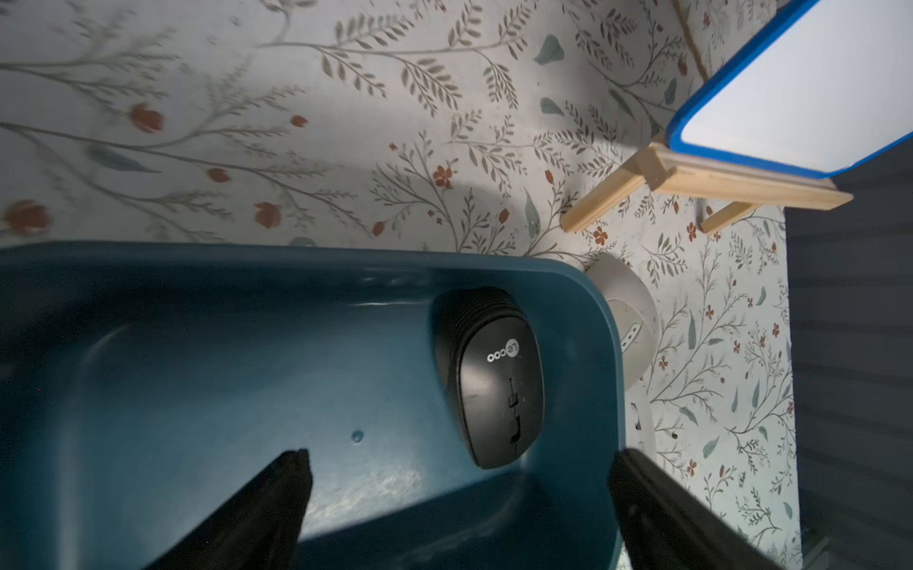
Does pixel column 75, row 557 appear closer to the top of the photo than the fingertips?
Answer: no
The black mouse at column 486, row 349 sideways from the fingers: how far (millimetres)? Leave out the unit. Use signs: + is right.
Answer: +16
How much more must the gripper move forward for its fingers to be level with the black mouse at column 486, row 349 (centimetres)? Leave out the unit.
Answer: 7.2
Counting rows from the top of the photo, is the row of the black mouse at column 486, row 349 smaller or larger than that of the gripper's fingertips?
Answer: smaller
